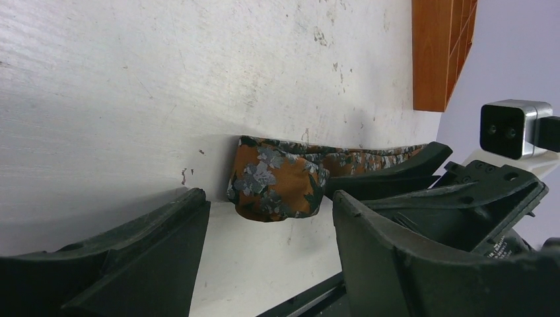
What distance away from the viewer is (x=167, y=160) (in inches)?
5.49

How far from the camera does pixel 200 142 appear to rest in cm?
15.3

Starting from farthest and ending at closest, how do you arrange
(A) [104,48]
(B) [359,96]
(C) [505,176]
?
(B) [359,96] > (C) [505,176] > (A) [104,48]

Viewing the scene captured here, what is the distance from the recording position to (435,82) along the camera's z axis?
0.443m

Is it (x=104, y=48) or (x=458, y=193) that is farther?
(x=458, y=193)

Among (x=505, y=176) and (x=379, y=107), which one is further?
(x=379, y=107)

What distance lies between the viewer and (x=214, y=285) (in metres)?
0.182

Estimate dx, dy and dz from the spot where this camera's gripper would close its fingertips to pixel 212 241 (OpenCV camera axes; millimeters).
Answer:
(-35, 31, 24)

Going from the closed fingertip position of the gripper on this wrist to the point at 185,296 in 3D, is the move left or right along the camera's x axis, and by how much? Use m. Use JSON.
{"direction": "left", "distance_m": 0.032}

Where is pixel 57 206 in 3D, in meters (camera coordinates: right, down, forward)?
(-0.083, 0.017, 0.106)

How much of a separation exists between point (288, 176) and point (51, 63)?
0.110 metres

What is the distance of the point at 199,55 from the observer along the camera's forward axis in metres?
0.143

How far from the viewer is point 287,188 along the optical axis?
0.510 ft

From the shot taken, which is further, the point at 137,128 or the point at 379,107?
the point at 379,107

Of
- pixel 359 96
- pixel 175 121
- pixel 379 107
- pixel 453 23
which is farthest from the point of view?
pixel 453 23

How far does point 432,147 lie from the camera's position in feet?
0.863

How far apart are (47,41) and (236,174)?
9.4 centimetres

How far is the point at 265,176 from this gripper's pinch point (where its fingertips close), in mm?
10

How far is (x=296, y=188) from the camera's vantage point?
0.157m

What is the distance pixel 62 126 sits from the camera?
0.103 metres

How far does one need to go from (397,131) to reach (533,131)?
23.6 cm

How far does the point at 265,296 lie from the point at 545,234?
731 millimetres

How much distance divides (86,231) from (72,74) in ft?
0.202

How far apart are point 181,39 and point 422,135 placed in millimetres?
583

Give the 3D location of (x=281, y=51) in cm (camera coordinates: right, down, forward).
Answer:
(0.2, -7.5, 19.2)

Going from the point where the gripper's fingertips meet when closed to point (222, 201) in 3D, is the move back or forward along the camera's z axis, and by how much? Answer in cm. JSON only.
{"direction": "forward", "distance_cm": 2.5}

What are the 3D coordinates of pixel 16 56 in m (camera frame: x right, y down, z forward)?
(-0.084, -0.034, 0.090)
